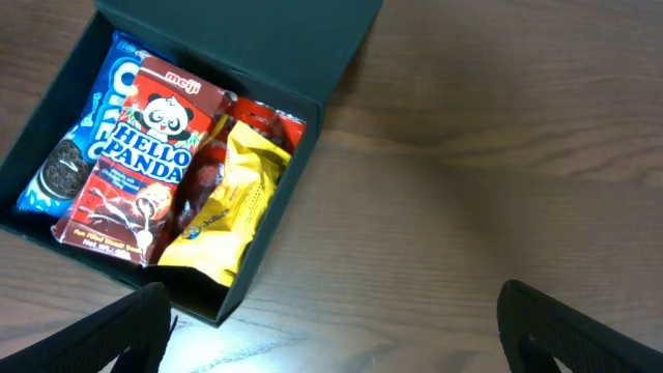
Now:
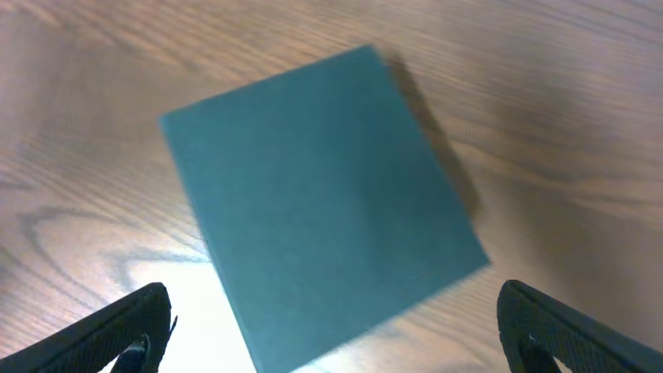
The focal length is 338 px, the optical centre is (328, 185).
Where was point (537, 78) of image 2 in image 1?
[387, 50]
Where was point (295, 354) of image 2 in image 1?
out of view
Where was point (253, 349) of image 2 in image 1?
out of view
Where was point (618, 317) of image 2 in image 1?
[502, 261]
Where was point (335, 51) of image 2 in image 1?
hidden
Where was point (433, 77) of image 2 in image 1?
hidden
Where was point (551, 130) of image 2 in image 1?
[410, 98]
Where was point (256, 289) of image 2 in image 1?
hidden
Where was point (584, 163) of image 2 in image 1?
[446, 123]
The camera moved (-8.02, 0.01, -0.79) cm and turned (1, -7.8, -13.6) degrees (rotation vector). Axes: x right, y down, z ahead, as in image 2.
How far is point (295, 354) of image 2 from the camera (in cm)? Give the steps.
Same point in image 1: out of view, so can't triangulate
Depth ≈ 21.1 cm
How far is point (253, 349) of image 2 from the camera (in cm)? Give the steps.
Same point in image 1: out of view, so can't triangulate
Depth ≈ 21.0 cm
